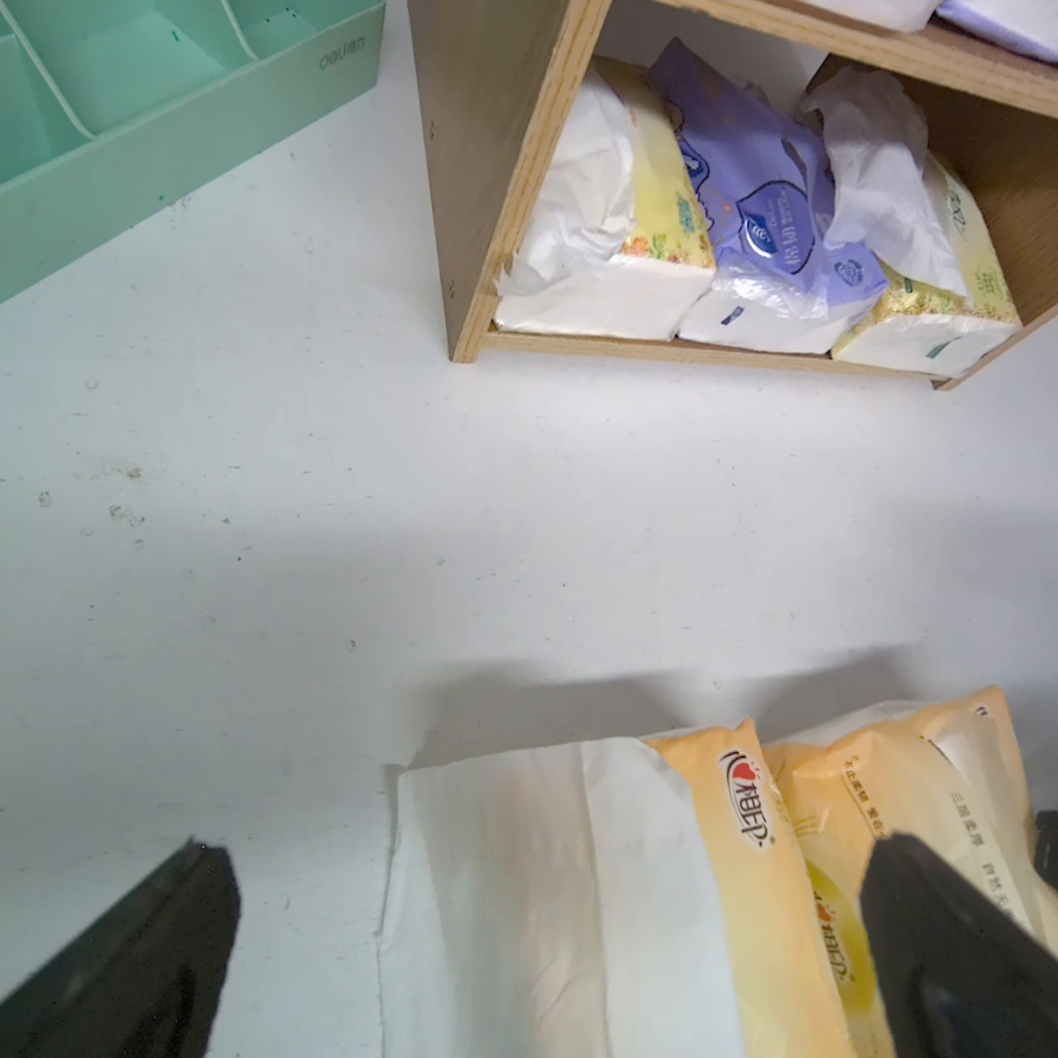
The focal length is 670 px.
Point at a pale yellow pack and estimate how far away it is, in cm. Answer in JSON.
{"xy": [801, 1056], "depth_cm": 16.7}
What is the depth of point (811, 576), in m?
0.33
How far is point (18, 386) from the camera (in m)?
0.24
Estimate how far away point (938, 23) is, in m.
0.21
